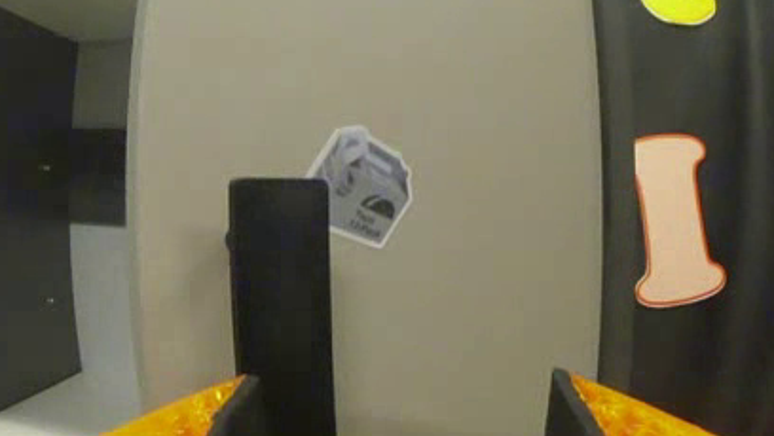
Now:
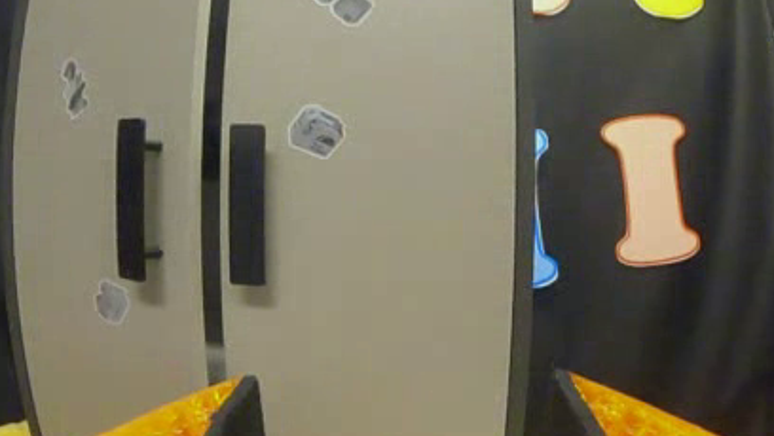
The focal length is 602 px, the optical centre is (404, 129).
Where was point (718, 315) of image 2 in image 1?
[744, 352]
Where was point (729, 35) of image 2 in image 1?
[743, 45]
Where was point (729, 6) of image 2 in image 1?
[741, 13]
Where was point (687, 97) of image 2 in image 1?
[705, 114]
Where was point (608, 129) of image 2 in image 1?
[623, 152]
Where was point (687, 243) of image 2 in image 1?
[712, 278]
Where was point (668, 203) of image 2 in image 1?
[691, 234]
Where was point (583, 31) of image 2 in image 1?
hidden
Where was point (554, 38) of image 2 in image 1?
hidden
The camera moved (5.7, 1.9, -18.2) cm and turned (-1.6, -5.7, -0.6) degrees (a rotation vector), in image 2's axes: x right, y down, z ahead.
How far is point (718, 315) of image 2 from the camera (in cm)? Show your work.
Same point in image 1: (744, 352)
Lens distortion: too large to triangulate
Depth by eye ≈ 93.2 cm
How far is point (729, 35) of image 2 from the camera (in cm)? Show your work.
Same point in image 1: (743, 45)
Lens distortion: too large to triangulate
Depth by eye ≈ 106.8 cm
